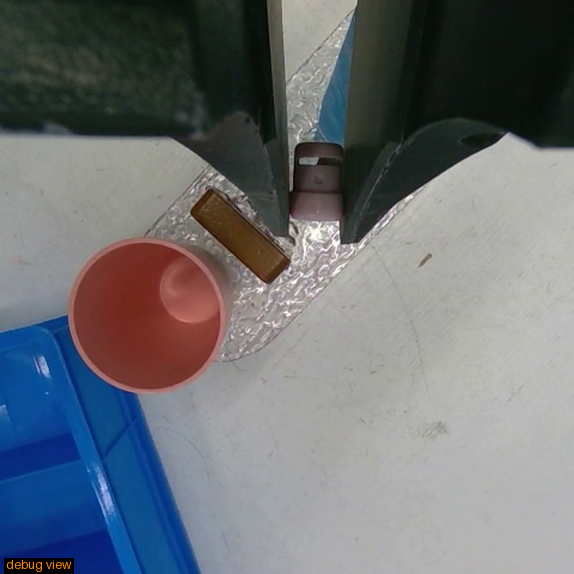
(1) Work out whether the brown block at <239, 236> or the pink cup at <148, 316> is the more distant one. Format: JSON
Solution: {"answer": "pink cup"}
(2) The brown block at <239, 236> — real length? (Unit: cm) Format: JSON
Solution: {"answer_cm": 6.0}
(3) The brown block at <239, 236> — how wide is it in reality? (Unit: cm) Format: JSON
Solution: {"answer_cm": 1.9}
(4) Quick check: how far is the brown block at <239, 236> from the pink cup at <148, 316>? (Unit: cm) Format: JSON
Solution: {"answer_cm": 10.0}
